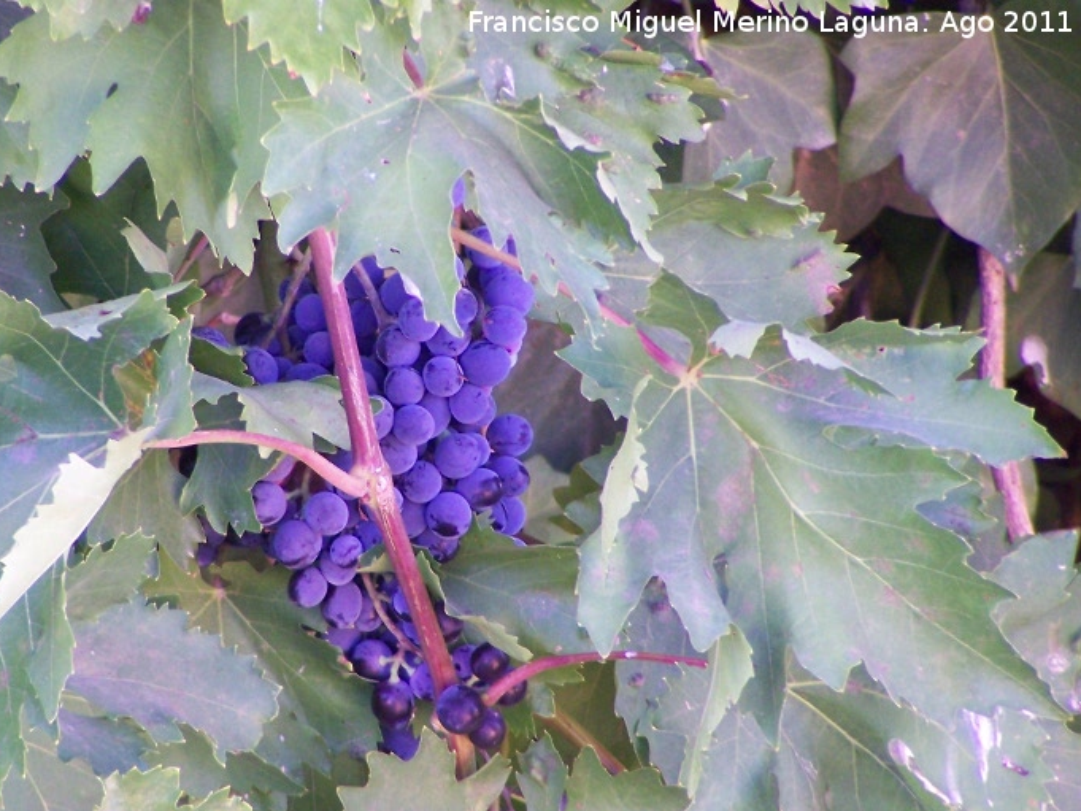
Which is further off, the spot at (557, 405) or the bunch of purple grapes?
The spot at (557, 405).
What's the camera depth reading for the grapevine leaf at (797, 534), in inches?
Roughly 24.6 inches.
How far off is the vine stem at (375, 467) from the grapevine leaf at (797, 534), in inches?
Roughly 5.8 inches.
